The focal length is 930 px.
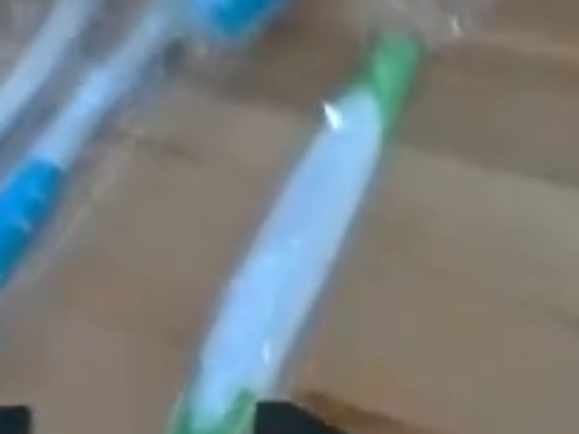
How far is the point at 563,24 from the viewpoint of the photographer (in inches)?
6.01

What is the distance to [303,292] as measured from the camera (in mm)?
158

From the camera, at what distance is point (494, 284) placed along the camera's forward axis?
0.158 meters

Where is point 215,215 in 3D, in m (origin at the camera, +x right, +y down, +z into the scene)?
(-0.013, 0.000, 0.160)

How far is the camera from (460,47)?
154mm

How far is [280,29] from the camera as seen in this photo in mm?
156

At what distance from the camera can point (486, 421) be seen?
0.160 meters

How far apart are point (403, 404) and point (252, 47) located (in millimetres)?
64

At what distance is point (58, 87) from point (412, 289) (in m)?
0.069

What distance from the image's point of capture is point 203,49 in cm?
15.8

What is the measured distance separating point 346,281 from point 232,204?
0.023 m

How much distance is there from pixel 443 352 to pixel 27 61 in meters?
0.086

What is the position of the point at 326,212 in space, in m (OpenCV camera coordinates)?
(0.005, -0.001, 0.156)

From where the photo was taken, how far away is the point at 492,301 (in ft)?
0.518

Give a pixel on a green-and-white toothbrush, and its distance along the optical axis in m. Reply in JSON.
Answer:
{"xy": [263, 321], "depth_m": 0.158}
